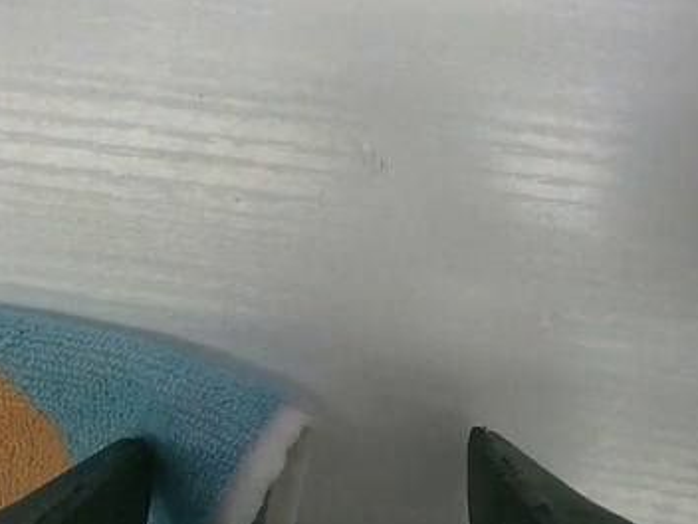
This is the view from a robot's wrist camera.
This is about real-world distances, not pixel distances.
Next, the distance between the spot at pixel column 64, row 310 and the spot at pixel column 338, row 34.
0.075 m

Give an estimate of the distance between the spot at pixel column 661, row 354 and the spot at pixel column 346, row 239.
0.063 m

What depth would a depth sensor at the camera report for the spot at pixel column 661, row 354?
0.147 m

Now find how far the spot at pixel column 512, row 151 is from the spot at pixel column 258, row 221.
0.049 m

